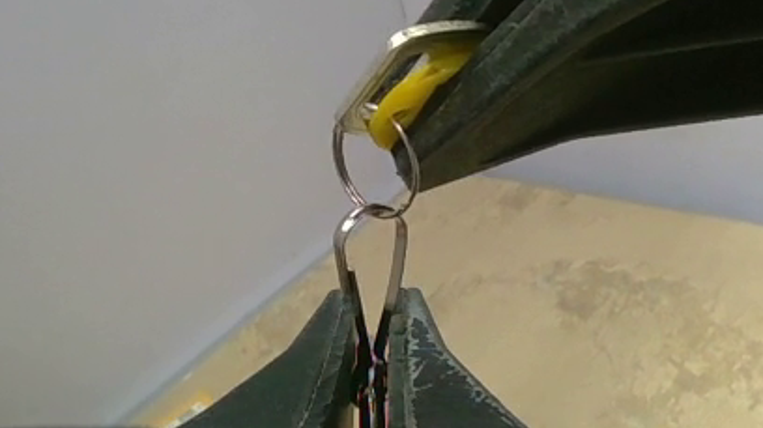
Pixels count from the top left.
Is 1 inch more than the distance from the fingertips to the yellow tag at column 404, row 101? True or false? false
